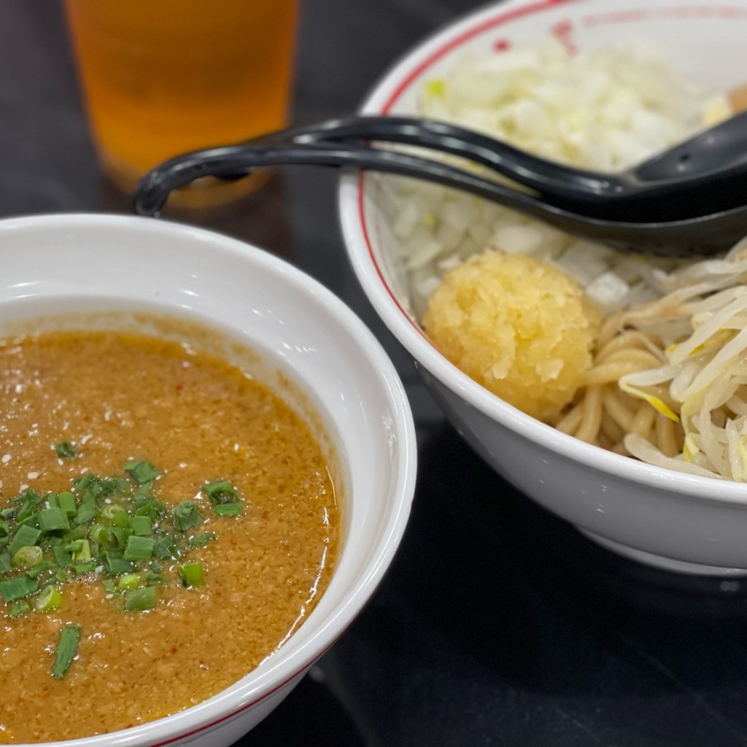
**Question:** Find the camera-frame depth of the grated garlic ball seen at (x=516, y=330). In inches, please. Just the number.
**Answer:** 12.5

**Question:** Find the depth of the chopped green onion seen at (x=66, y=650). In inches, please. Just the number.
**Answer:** 10.6

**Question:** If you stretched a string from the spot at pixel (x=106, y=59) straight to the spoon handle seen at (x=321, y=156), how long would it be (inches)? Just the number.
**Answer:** 3.8

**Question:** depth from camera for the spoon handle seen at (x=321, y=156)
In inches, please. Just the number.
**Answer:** 13.4

